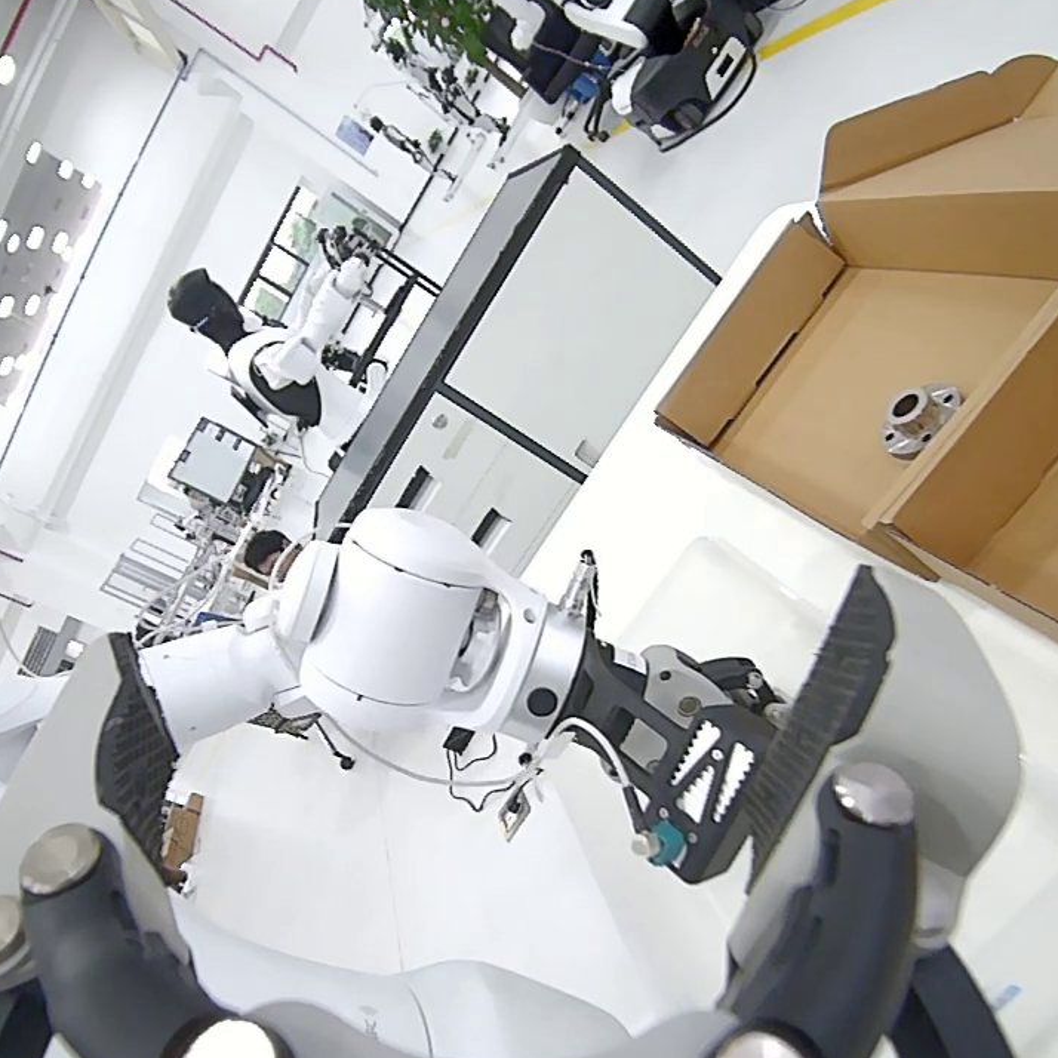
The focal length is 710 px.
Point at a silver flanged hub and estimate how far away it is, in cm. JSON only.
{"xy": [915, 418], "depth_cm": 45.6}
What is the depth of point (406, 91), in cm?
406.5
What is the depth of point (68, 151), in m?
4.277
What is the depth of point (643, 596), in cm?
66.7
